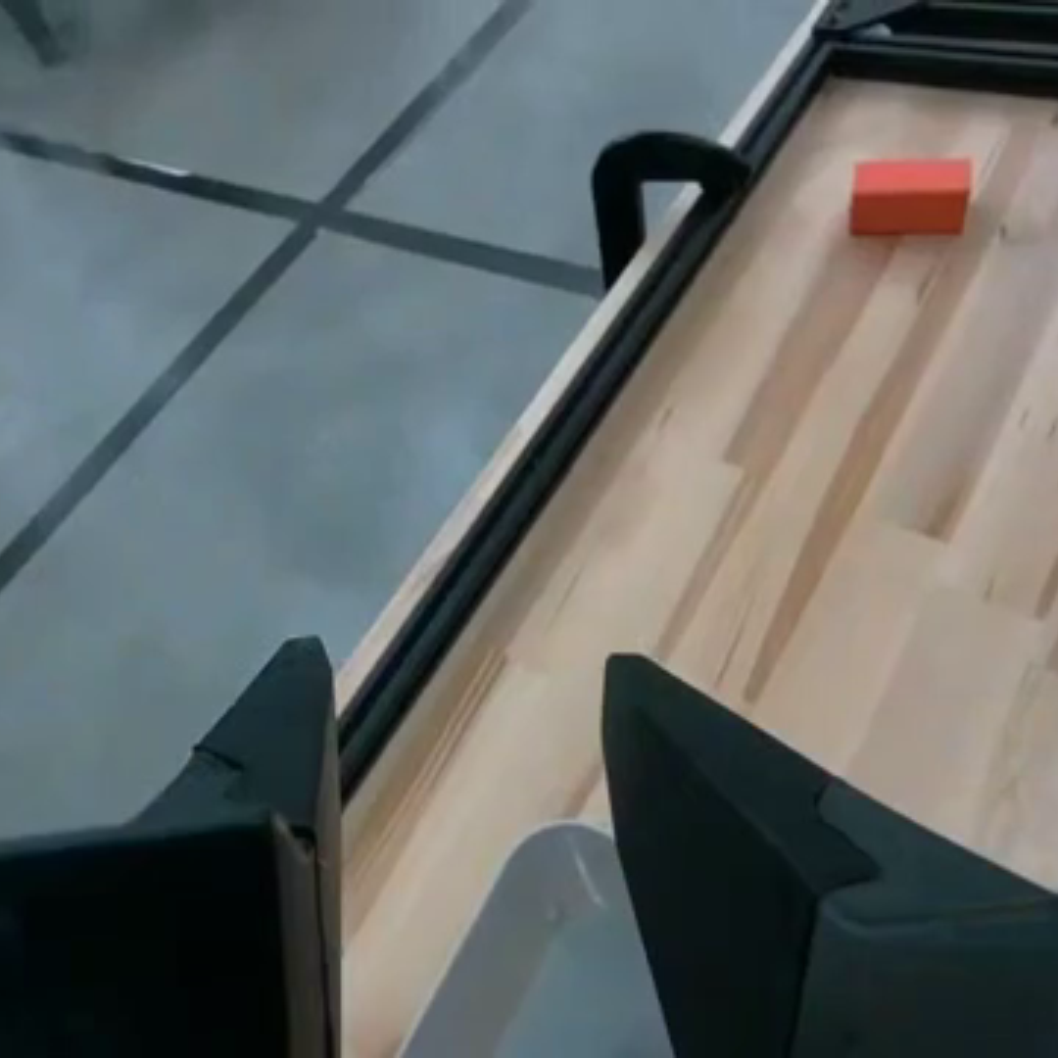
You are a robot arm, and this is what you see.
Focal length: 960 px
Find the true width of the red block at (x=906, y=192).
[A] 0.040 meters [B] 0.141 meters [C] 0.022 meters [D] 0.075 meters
A
